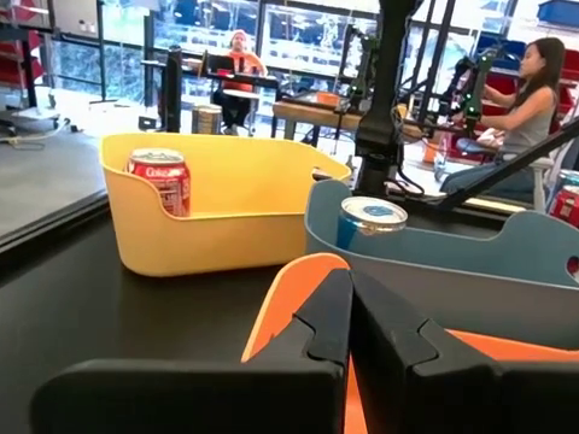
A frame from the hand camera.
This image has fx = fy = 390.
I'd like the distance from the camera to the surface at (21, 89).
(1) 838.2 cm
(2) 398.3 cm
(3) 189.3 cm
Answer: 2
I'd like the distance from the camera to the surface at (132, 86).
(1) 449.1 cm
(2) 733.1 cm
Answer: 1
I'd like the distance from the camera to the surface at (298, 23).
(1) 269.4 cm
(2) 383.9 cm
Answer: 2
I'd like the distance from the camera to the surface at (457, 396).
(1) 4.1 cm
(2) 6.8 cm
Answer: 1
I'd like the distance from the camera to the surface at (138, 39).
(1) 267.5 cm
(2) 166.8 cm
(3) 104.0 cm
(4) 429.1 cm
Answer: 4
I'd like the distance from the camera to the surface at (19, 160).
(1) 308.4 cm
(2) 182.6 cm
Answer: 1
